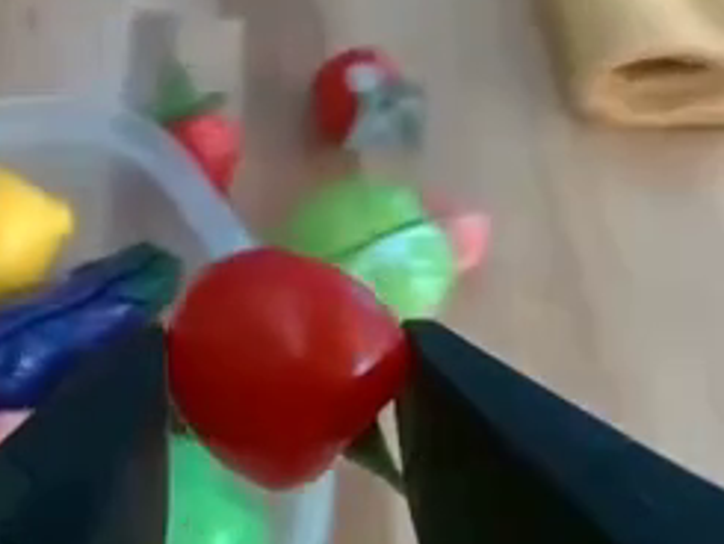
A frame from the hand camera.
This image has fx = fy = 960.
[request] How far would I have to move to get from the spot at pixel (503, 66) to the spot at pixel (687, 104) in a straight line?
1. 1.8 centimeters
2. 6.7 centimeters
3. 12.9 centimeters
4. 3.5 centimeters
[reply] 2
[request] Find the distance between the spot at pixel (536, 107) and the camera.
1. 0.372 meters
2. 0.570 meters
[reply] 1
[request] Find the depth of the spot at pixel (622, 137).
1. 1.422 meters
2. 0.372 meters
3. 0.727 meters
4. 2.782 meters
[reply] 2
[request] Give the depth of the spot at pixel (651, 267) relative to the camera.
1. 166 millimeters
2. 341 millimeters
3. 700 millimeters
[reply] 2
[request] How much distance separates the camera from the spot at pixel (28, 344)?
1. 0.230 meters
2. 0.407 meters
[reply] 1
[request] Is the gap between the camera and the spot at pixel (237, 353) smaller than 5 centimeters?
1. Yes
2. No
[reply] 2
